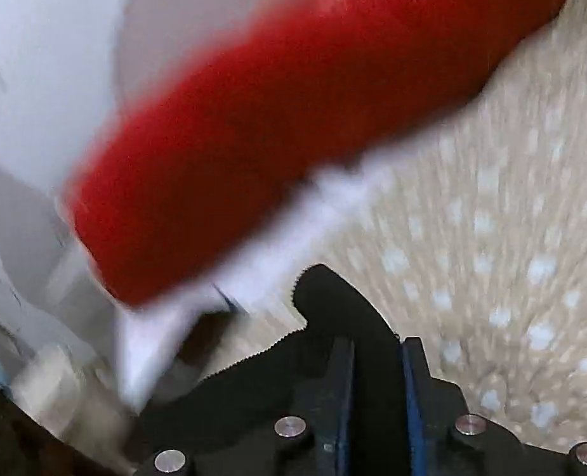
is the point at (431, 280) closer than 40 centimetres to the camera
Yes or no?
yes

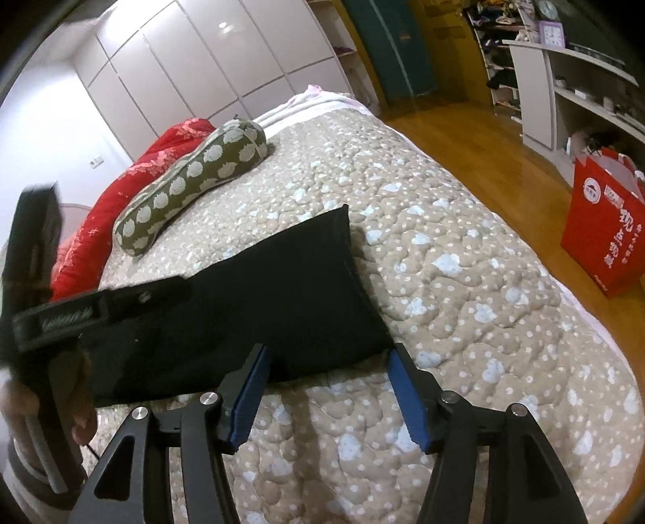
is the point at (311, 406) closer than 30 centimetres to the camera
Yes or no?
yes

